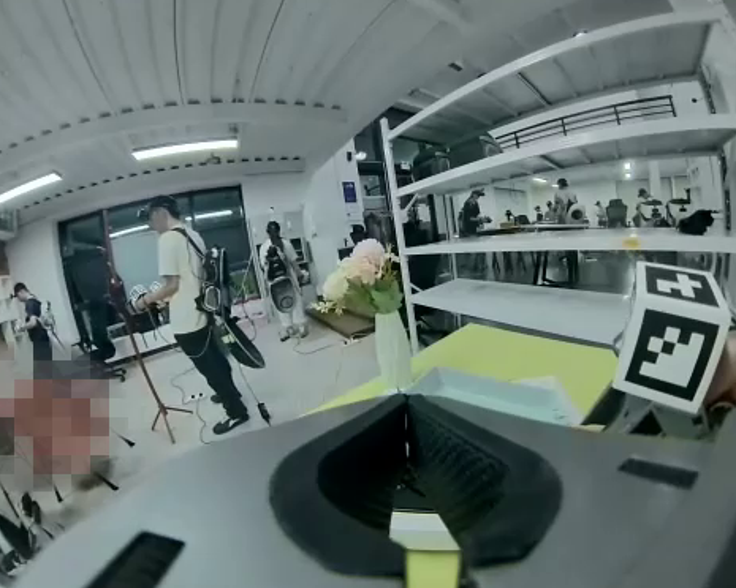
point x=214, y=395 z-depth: 76.0 in
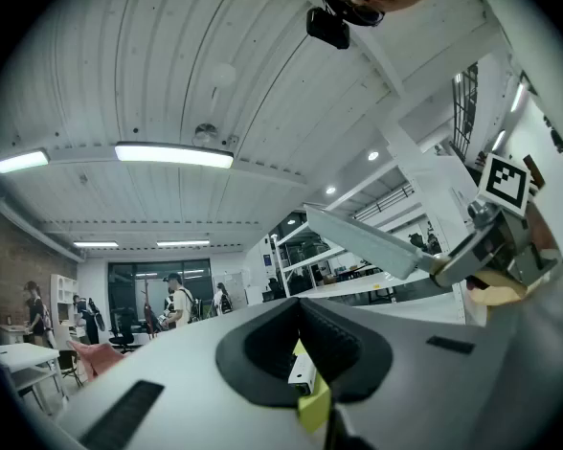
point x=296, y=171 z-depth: 94.3 in
